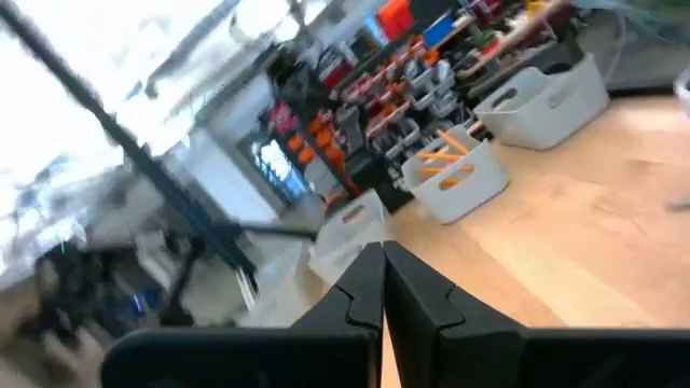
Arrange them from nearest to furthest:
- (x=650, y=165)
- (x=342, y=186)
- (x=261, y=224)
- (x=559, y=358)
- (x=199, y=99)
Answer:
1. (x=559, y=358)
2. (x=650, y=165)
3. (x=261, y=224)
4. (x=342, y=186)
5. (x=199, y=99)

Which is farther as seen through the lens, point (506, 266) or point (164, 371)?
point (506, 266)

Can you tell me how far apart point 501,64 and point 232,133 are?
397.2 cm

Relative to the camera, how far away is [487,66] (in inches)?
84.16

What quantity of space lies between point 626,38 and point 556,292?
11.567 feet

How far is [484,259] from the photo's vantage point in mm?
417

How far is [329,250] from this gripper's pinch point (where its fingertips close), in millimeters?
569

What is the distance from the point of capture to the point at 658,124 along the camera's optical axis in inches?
15.93

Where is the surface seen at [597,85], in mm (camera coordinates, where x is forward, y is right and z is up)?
(499, 363, 160)

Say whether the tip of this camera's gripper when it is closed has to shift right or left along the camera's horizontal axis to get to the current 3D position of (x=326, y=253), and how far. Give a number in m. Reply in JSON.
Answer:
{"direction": "left", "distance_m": 0.048}

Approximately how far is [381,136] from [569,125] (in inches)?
74.78

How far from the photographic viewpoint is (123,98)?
4254 mm

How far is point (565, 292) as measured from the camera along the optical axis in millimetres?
301

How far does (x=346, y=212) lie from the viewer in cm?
72.7

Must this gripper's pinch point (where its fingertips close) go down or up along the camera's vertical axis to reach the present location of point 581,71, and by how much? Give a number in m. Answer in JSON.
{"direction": "up", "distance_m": 0.197}

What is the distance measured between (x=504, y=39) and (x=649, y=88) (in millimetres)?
2058

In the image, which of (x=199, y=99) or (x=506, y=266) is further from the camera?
(x=199, y=99)

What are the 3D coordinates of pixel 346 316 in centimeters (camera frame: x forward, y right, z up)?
(6.1, 0.0, -2.1)

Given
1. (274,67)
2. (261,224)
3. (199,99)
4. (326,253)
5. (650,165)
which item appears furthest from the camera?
(199,99)

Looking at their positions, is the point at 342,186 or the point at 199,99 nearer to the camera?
the point at 342,186

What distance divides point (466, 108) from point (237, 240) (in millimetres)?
1865

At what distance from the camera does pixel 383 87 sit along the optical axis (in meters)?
2.301

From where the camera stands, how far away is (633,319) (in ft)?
0.807

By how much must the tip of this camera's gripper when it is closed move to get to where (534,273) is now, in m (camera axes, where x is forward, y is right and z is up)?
(0.235, 0.176, -0.058)

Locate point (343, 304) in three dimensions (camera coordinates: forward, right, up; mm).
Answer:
(66, -1, -20)

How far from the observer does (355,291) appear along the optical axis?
7.1 centimetres

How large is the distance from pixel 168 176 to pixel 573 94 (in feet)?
2.464
